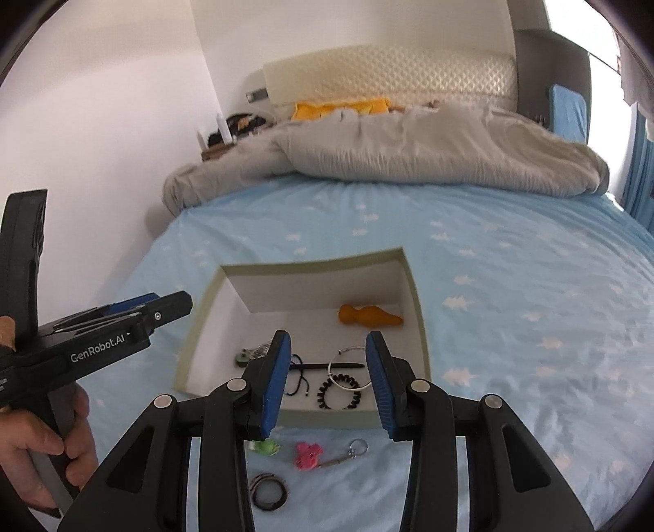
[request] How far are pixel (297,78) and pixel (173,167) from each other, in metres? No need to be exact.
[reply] 0.97 metres
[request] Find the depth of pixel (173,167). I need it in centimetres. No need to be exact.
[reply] 120 centimetres
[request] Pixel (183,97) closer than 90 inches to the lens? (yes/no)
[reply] yes
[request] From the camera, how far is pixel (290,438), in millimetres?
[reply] 241 millimetres
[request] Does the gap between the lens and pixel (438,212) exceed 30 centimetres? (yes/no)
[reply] yes
